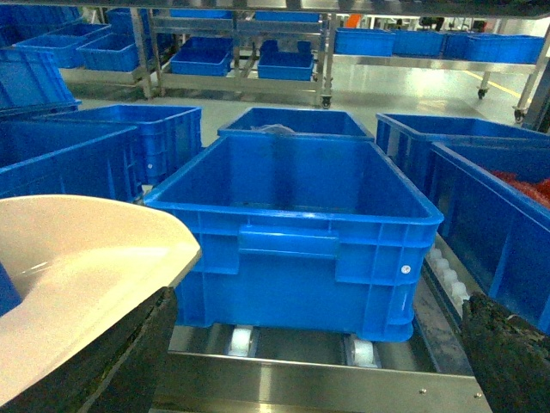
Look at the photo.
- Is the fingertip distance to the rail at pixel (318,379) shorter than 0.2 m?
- Nope.
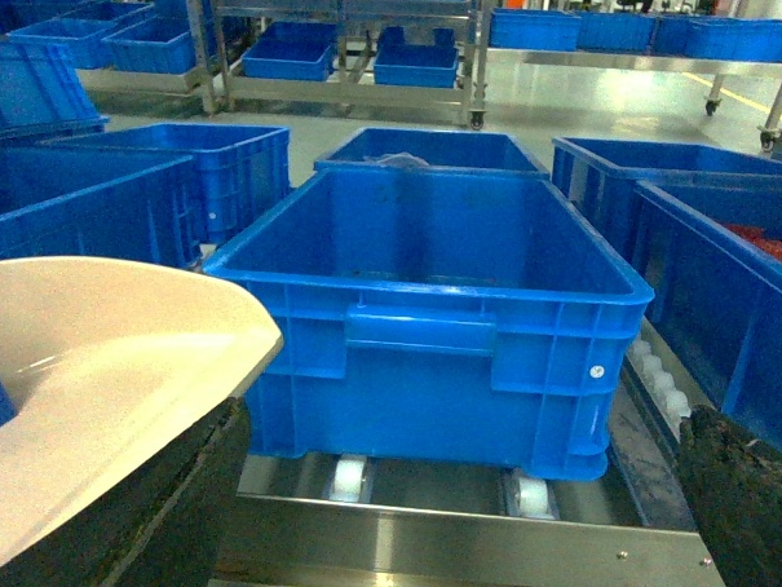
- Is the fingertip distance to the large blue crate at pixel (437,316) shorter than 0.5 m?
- Yep.
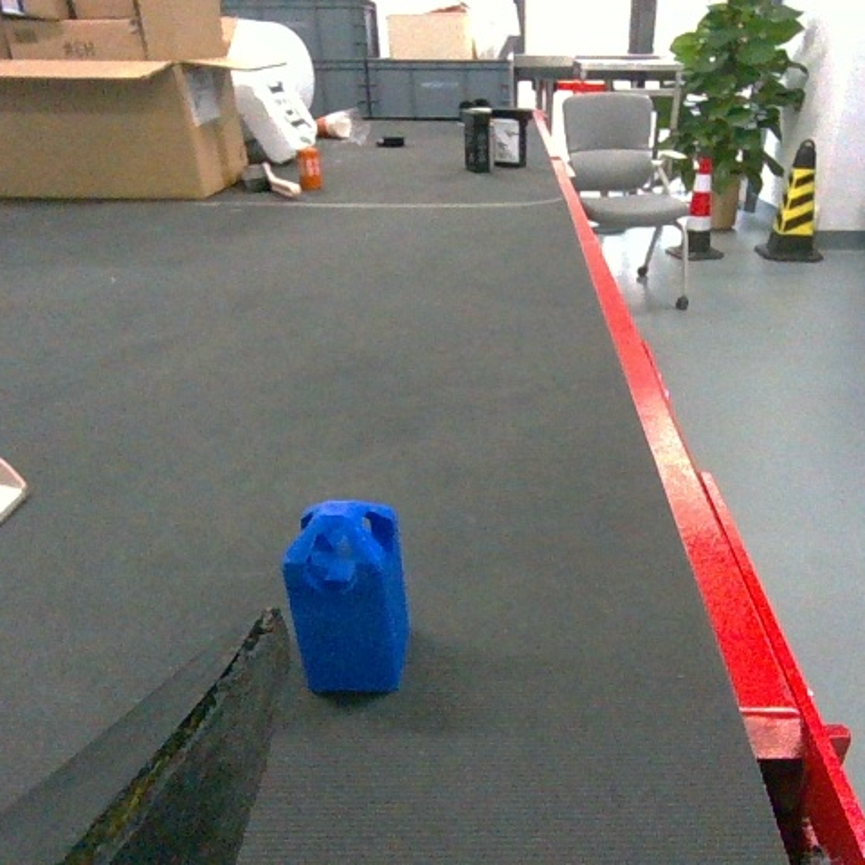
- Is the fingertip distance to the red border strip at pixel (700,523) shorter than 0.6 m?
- Yep.
